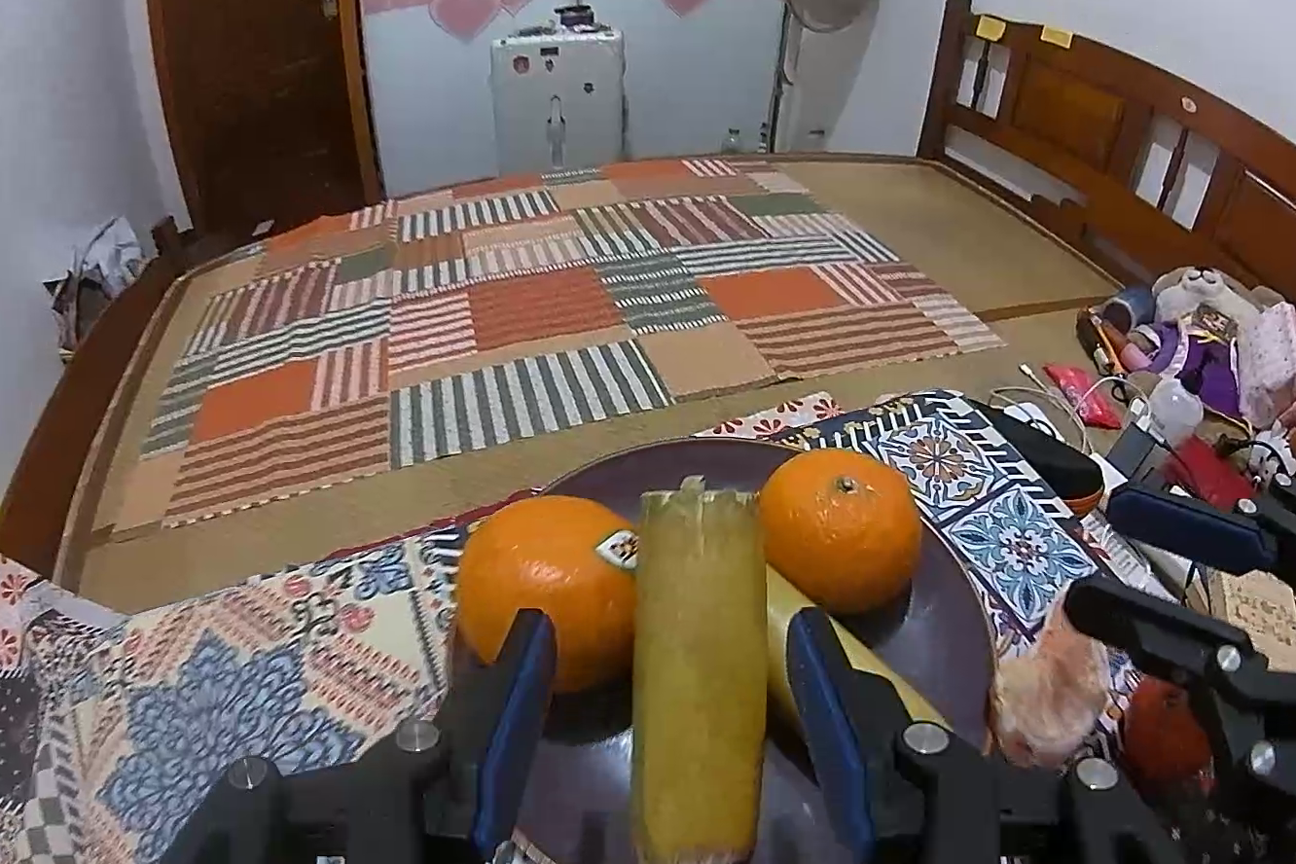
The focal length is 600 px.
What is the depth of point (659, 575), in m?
0.160
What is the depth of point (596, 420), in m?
0.592
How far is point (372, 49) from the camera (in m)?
1.335
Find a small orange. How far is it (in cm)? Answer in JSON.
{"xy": [838, 514], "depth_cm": 19.9}
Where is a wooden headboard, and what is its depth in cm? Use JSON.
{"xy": [1087, 114], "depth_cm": 92.0}
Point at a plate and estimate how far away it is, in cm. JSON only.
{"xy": [573, 821], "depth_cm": 16.0}
